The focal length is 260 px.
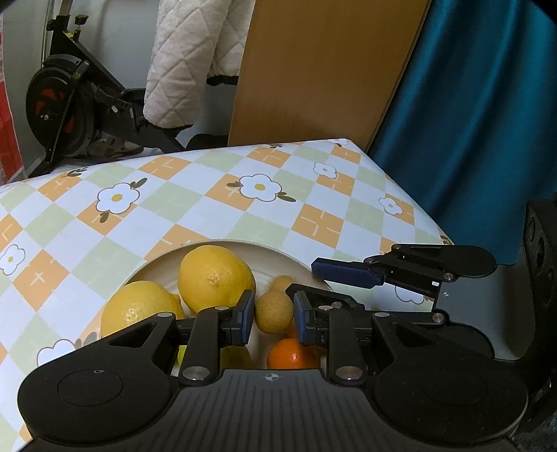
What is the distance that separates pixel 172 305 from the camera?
0.513 ft

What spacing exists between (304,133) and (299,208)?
0.935ft

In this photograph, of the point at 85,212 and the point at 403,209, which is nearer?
the point at 85,212

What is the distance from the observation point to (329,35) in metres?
0.37

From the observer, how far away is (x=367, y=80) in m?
0.43

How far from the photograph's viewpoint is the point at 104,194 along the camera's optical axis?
0.27m

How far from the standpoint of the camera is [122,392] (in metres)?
0.05

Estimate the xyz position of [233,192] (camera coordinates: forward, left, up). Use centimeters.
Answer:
(31.7, 4.7, 5.3)

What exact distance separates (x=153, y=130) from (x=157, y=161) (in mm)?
638

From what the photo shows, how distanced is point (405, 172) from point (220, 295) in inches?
19.92

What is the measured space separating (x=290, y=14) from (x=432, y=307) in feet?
1.62

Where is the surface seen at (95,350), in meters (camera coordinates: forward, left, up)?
(0.060, 0.054, -0.035)

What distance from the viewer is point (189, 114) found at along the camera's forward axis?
2.086 ft

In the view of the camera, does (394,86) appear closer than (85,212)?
No

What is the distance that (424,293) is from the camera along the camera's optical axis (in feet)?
0.51

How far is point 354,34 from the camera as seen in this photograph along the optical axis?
0.36m

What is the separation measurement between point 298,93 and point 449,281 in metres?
0.46

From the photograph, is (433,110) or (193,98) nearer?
(433,110)

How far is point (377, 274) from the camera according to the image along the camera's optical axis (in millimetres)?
175

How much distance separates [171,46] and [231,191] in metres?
0.47

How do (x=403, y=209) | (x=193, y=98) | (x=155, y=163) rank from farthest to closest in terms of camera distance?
(x=193, y=98) → (x=403, y=209) → (x=155, y=163)

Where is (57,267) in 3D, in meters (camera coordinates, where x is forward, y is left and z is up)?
(0.193, 0.213, -0.032)

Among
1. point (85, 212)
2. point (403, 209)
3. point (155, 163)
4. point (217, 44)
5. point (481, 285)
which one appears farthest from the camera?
point (217, 44)
